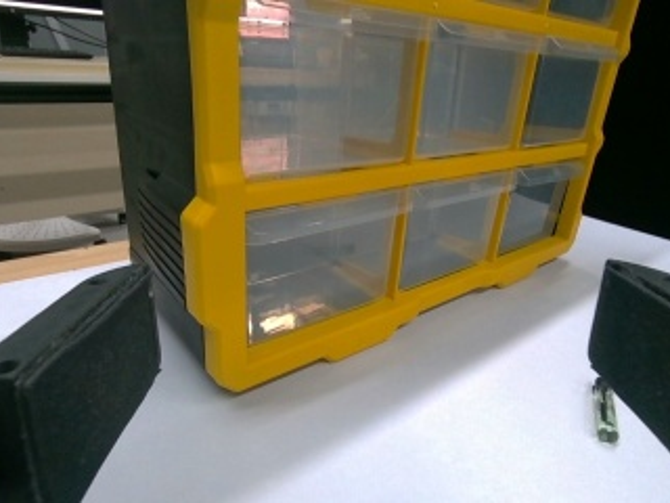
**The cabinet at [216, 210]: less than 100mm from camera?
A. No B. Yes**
A

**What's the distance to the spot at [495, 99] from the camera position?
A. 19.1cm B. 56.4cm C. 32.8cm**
C

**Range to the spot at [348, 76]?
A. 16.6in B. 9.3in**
B

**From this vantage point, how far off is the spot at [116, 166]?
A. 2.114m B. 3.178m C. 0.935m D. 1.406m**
D

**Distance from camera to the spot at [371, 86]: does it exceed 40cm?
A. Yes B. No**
B

